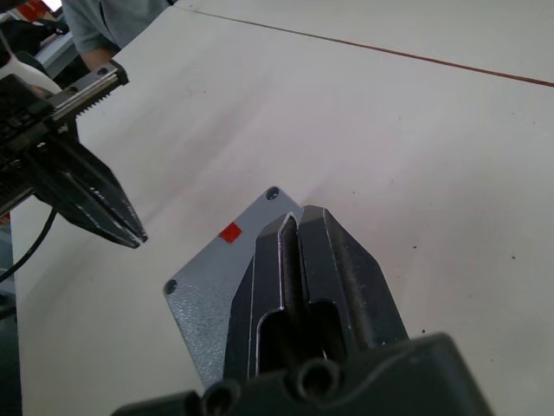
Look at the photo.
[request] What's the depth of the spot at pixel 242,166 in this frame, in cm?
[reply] The depth is 27.6cm.
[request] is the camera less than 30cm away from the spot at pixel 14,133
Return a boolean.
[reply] true
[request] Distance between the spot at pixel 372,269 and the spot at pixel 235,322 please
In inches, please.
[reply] Just about 1.2in.
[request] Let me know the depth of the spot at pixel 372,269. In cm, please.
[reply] The spot at pixel 372,269 sits about 7.1cm away.
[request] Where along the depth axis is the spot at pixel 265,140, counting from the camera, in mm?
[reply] Approximately 291mm.
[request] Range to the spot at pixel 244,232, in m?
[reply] Its depth is about 0.158m.
